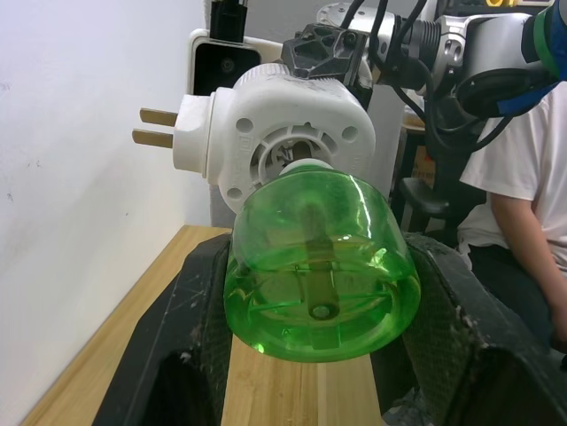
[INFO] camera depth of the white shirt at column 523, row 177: 83 cm
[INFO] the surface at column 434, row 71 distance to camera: 28 cm
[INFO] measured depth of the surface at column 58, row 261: 31 cm
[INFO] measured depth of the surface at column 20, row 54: 26 cm
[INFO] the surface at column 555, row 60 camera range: 24 cm
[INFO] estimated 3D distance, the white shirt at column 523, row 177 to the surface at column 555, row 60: 70 cm
